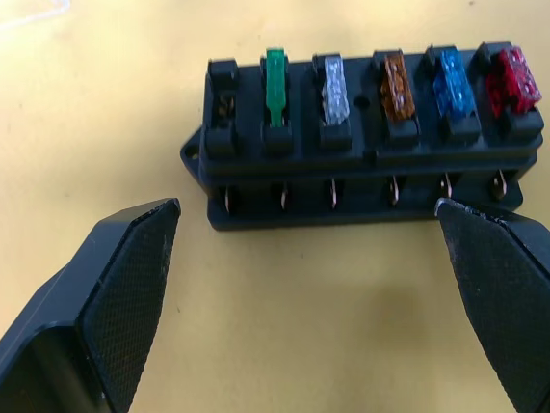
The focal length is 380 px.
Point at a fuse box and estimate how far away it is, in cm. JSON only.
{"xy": [331, 138], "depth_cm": 9.8}
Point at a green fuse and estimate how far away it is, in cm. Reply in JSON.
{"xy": [275, 56], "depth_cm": 10.6}
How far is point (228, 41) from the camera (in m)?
0.156
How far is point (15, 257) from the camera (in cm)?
12.0
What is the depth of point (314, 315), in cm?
10.6
